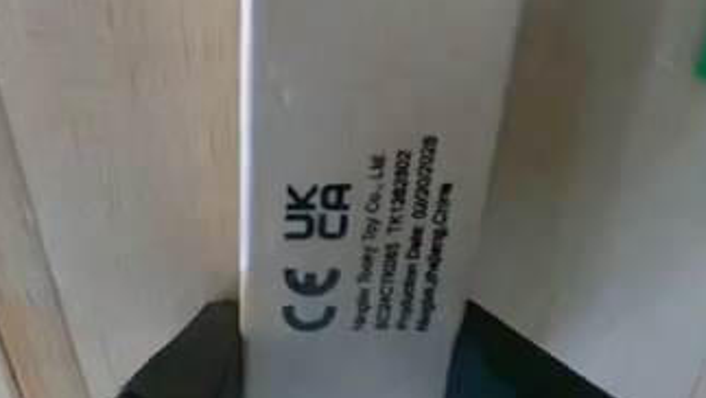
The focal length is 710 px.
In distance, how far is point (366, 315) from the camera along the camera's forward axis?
90 mm

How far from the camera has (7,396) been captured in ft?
0.374

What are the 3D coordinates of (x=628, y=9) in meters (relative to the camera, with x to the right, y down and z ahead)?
(0.034, -0.023, 0.092)

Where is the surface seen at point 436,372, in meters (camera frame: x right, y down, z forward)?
(0.011, 0.023, 0.095)

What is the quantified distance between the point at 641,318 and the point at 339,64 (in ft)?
0.225

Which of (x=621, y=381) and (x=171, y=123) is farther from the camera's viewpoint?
(x=621, y=381)

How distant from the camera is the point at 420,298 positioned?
9.0 cm

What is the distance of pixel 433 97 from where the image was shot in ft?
0.256

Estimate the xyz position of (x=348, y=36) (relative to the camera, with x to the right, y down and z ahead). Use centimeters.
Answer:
(-0.1, -1.7, 7.4)

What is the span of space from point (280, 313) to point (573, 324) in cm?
5.1

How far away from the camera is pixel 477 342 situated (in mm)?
91

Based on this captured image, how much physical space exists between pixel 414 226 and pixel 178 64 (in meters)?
0.037

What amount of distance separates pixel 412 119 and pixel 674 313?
6.2 centimetres

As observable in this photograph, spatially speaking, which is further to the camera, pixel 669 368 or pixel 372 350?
pixel 669 368

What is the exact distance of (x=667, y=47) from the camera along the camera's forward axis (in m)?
0.094

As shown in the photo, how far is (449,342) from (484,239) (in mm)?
19

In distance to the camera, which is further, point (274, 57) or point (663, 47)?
point (663, 47)

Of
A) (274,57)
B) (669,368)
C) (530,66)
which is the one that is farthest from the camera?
(669,368)

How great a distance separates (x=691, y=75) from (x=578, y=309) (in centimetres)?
3.8

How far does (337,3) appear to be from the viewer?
72 mm

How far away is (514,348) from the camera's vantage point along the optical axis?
0.091 meters

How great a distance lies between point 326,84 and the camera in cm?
7.6

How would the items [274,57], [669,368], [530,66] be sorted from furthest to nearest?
1. [669,368]
2. [530,66]
3. [274,57]
